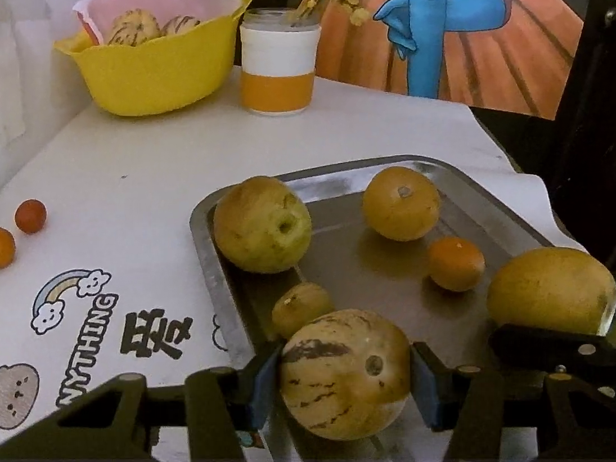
1. Let's figure out how wide the brown round fruit at pixel 401,204 is.
about 0.047m
2. Looking at the picture, what's the actual width of the small orange fruit at pixel 454,260?
about 0.032m
3. Is the small orange fruit at pixel 454,260 or the white-and-orange cup the nearer one?
the small orange fruit
4. What's the spatial distance between the white-and-orange cup at pixel 277,46 and the brown round fruit at pixel 401,204?
about 0.233m
